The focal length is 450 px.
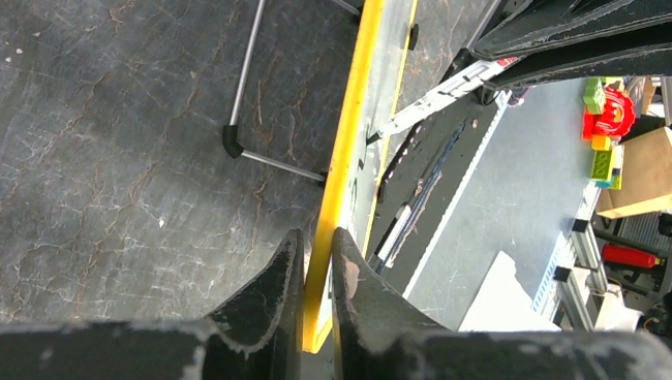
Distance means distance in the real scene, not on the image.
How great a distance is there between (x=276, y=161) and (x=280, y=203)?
0.121 ft

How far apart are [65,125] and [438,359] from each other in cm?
28.5

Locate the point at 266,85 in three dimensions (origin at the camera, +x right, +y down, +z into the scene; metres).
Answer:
(-0.056, -0.084, 0.355)

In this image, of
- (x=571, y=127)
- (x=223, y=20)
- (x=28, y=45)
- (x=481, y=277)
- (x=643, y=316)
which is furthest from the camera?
(x=643, y=316)

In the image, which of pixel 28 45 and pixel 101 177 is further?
pixel 101 177

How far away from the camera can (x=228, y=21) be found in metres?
0.32

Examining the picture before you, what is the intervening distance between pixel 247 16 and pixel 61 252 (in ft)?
0.69

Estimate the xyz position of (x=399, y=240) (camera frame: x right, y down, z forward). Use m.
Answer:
(0.070, 0.055, 0.498)

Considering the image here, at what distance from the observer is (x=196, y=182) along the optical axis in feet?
1.06

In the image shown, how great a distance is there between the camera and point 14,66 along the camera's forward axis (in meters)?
0.24

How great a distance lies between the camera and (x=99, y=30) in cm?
26.5

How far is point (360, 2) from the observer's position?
1.371ft

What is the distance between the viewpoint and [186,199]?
0.32 metres

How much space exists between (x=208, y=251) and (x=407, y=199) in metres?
0.25

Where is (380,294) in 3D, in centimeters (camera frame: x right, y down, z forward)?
(0.9, 2.2, 9.2)

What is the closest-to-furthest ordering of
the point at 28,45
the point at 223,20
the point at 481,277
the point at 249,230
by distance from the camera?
the point at 28,45 < the point at 223,20 < the point at 249,230 < the point at 481,277

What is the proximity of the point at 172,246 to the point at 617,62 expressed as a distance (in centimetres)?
28.2

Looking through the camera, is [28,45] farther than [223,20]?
No

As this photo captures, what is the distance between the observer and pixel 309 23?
1.240 feet

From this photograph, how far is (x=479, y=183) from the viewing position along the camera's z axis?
61.1 cm

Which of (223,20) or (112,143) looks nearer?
(112,143)

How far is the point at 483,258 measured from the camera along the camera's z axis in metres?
0.64

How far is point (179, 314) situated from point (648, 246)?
4.43 metres
